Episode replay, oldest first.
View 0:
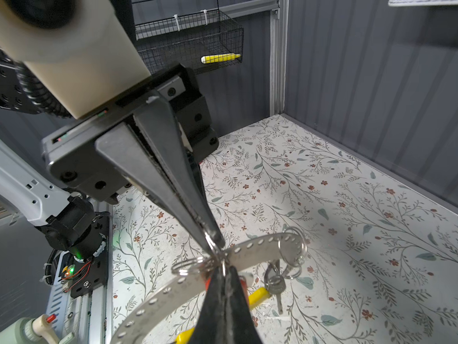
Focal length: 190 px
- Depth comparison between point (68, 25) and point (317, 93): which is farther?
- Point (317, 93)
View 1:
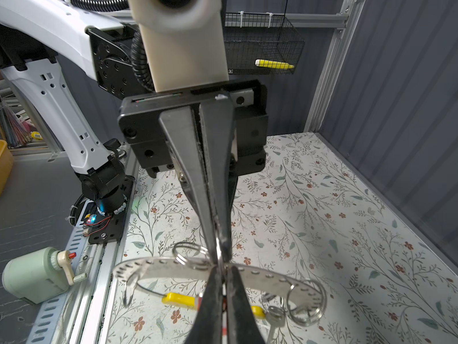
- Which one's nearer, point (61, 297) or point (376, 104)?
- Point (61, 297)
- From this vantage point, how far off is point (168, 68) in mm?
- 117 mm
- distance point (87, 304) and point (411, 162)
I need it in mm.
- 817 mm
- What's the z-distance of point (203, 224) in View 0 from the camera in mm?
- 94 mm
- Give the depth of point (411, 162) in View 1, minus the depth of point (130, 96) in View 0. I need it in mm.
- 404 mm
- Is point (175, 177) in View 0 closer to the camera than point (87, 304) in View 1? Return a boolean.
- True
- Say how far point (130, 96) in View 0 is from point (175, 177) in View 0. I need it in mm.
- 63 mm
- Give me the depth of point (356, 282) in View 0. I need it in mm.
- 354 mm
